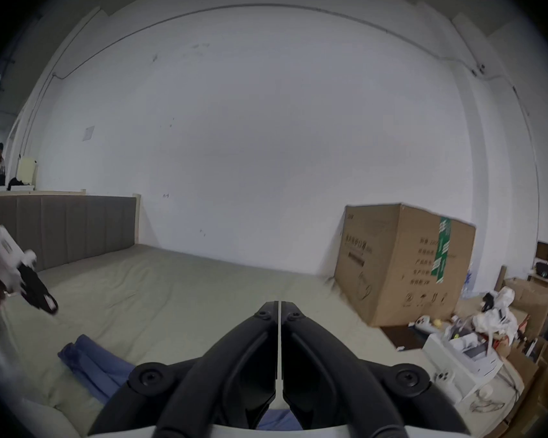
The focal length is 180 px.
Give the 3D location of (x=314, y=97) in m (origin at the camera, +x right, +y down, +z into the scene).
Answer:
(0.281, -0.878, 1.122)

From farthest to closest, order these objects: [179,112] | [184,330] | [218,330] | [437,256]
1. [179,112]
2. [437,256]
3. [218,330]
4. [184,330]

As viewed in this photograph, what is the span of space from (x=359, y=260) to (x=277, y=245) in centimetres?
54.0

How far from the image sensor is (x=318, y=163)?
1.15 meters

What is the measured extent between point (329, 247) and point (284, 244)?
0.30 metres

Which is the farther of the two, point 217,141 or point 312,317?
point 217,141

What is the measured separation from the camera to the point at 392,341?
465mm

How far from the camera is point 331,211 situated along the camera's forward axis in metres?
1.16

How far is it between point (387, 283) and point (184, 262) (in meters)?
1.07

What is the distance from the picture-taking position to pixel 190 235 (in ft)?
3.96

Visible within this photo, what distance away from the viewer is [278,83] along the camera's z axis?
112.9 cm

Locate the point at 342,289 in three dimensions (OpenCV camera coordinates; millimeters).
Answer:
(393, 401, 946)

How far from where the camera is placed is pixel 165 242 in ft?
4.00

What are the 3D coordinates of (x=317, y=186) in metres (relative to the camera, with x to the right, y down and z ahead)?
(0.281, -0.213, 1.156)

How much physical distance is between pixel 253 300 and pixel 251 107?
1219 mm

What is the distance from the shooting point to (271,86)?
3.714 feet

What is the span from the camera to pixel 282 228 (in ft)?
3.87

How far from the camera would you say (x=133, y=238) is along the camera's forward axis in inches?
44.95

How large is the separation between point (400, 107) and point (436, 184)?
2.302 feet

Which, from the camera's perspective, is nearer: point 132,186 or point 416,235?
point 416,235

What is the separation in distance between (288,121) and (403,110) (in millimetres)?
986

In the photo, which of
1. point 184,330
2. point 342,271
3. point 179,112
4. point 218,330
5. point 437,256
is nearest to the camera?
point 184,330

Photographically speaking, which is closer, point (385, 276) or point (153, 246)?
point (385, 276)
